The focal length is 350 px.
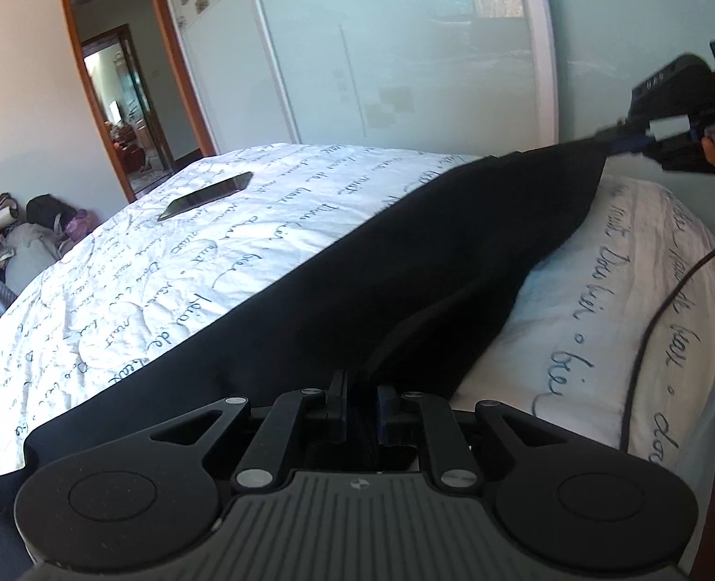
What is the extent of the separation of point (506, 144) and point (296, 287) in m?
0.556

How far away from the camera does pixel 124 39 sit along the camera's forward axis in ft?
8.415

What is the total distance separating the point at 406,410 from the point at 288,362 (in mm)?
99

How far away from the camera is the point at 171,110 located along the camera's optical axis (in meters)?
3.235

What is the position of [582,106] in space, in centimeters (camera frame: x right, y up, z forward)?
(38.7, 31.9, 44.4)

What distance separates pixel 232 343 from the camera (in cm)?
20.0

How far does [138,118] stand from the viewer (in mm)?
3252

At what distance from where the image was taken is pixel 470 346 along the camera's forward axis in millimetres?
171

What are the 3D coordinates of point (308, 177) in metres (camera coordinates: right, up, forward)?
(-0.062, 0.144, 0.424)

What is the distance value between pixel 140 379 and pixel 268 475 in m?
0.182

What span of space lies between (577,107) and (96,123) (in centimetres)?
277.7

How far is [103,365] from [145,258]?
177 mm

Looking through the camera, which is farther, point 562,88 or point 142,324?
point 562,88

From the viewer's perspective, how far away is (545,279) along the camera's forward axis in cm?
20.4

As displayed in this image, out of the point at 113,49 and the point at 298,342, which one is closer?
the point at 298,342

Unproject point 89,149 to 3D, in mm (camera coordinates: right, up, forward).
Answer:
(-1938, 1027, 1805)

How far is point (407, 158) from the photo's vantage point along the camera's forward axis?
410mm

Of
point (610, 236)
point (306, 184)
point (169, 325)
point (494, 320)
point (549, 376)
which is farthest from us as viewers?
point (306, 184)

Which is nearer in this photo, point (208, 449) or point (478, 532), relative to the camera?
point (478, 532)

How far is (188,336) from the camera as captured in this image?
251mm

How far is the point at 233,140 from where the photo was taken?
1.358 meters

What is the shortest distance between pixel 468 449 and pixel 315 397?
0.160 feet

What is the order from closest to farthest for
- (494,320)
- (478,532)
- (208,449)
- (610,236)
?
(478,532), (208,449), (494,320), (610,236)
